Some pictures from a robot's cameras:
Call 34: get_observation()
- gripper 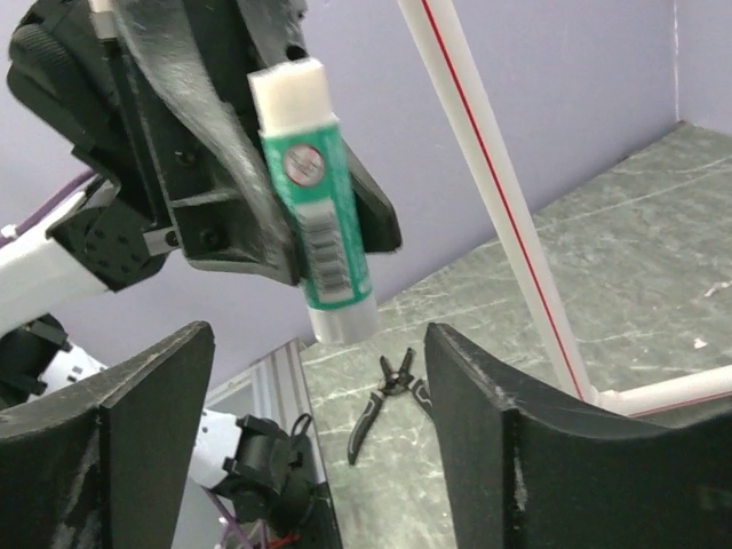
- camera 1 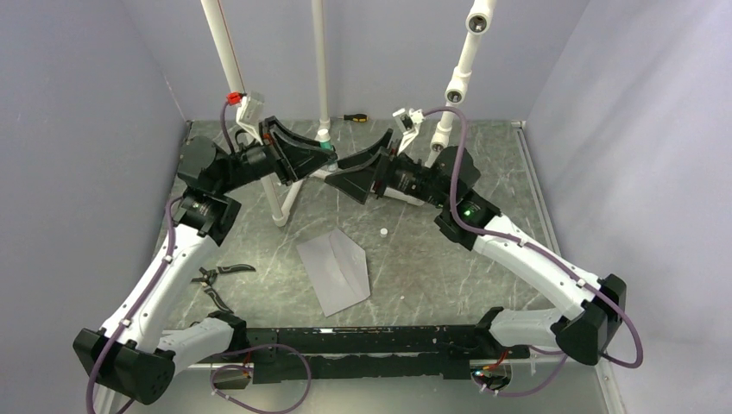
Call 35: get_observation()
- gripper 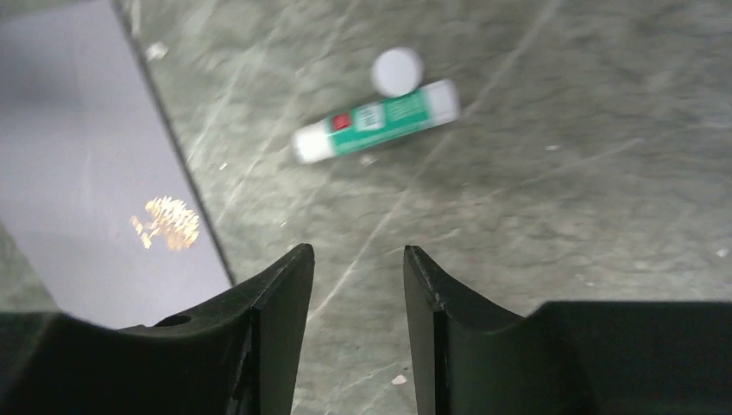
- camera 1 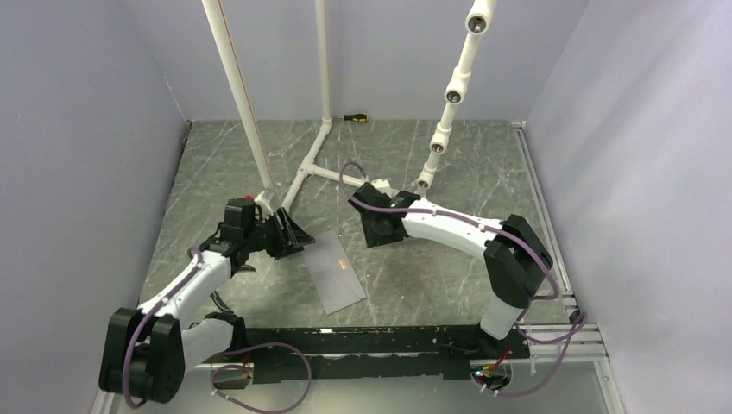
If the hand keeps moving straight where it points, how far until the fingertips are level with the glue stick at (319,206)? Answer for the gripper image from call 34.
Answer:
0.4 inches
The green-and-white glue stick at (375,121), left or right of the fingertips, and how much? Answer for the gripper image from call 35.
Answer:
Right: 0.3 inches
